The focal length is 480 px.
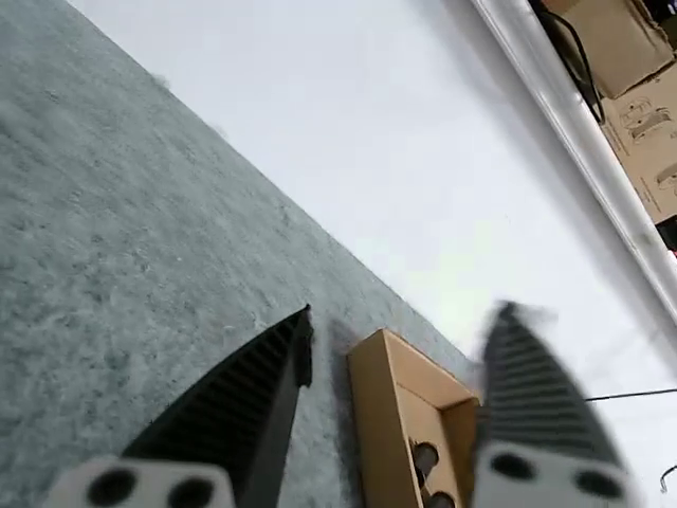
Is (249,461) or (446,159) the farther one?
(446,159)

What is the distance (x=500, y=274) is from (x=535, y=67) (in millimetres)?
239

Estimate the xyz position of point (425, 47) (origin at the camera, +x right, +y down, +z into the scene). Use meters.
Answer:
(0.073, -0.173, 0.399)

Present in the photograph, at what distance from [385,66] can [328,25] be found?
2.28 inches

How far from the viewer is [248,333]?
0.31 meters

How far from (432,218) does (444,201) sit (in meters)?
0.02

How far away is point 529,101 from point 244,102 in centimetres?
25.6

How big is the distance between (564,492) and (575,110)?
41.9 cm

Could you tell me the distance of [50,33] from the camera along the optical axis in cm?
32.6

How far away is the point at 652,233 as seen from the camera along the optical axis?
0.52 m

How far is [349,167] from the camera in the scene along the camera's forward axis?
1.520 feet

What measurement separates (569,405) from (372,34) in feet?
1.21

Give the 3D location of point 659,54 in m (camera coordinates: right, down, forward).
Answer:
(0.295, -0.183, 0.435)

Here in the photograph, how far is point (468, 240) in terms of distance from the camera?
522 mm

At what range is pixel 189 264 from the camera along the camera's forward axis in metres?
0.30

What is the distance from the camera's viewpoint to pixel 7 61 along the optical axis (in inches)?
10.99

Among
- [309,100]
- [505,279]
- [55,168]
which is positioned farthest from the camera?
[505,279]

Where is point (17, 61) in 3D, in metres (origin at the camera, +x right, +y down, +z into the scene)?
(-0.194, -0.116, 0.286)

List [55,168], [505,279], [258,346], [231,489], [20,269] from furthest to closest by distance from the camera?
[505,279] → [55,168] → [20,269] → [258,346] → [231,489]

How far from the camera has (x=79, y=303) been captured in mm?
227

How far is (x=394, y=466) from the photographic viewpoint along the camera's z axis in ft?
0.99

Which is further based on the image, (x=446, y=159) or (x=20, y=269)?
(x=446, y=159)

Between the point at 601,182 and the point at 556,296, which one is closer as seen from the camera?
the point at 601,182
